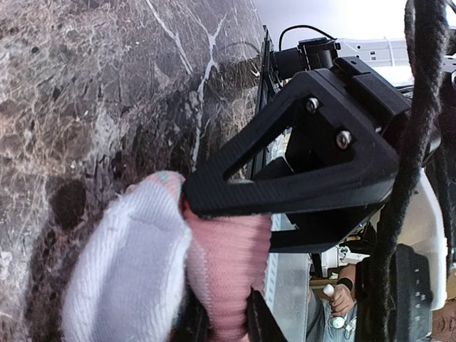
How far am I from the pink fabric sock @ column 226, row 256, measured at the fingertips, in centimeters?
Approximately 2.5cm

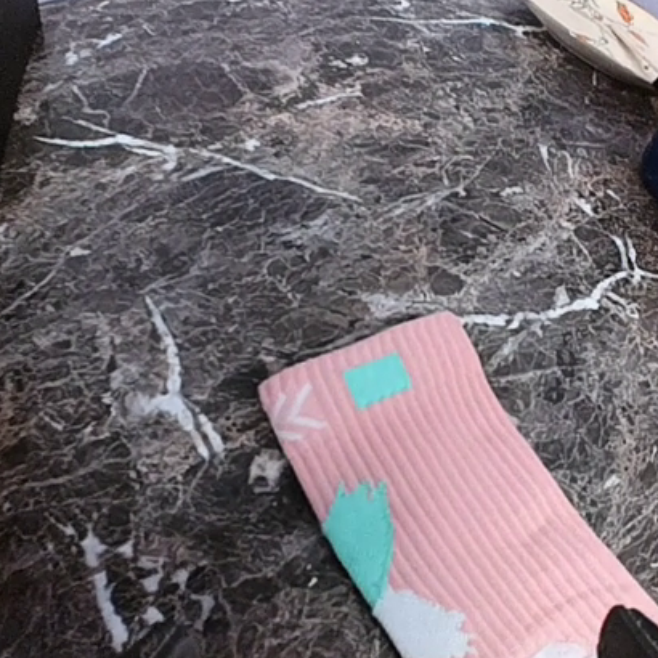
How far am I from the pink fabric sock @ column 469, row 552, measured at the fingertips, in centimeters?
Approximately 9.2cm

